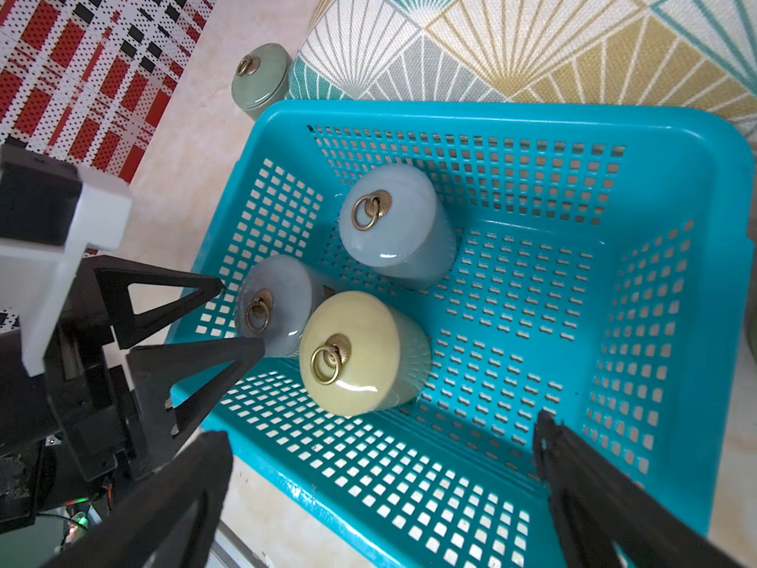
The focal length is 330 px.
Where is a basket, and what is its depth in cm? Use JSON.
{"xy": [580, 317], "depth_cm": 26.0}
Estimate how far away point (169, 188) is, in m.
0.54
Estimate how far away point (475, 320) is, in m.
0.29
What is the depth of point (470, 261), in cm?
30.9
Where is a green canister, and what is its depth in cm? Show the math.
Position in the image: (260, 82)
Edges: (234, 101), (289, 56)
Apparent span = sqrt((289 - 234)^2 + (101 - 56)^2) = 71 px
Actual span ≈ 7.7 cm
Depth = focal length * actual span / apparent span = 330 * 7.7 / 71 = 35.8 cm
